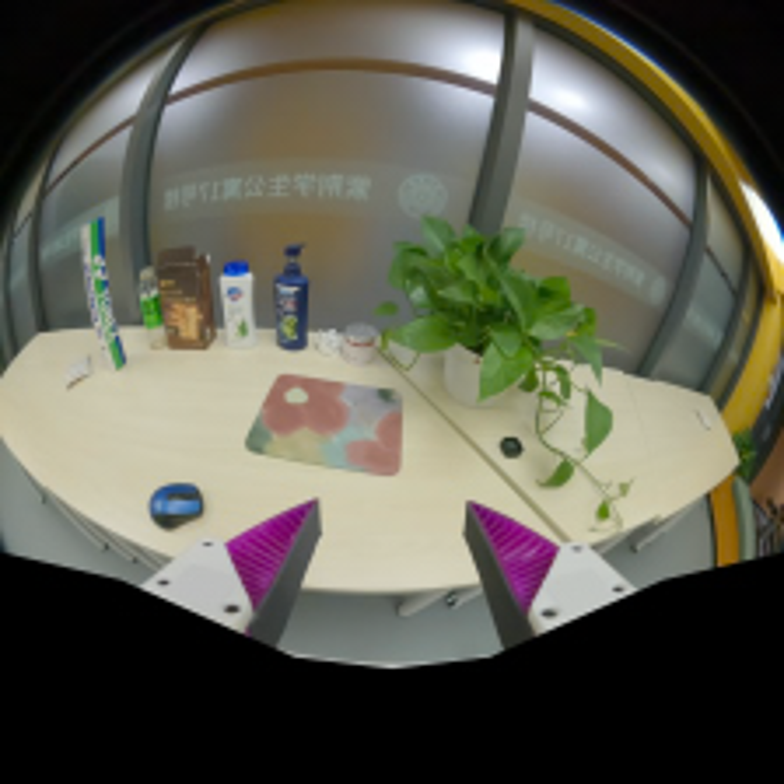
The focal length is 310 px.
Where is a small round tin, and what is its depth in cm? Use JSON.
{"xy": [358, 341], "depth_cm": 64.1}
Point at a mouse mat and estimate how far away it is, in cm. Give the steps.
Pixel: (334, 425)
Endpoints: (262, 411), (400, 435)
Apparent size = √((400 - 262)² + (435 - 411)²) = 140 px
True size ≈ 25.2 cm
Distance from the camera = focal length · true size / apparent size = 310 · 25.2 / 140 = 55.8 cm
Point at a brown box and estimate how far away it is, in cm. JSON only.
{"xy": [183, 295], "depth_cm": 53.3}
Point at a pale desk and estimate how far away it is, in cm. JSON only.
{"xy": [141, 428], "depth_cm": 41.9}
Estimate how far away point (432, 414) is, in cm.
59.3
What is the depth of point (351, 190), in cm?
62.5
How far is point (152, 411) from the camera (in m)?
0.46
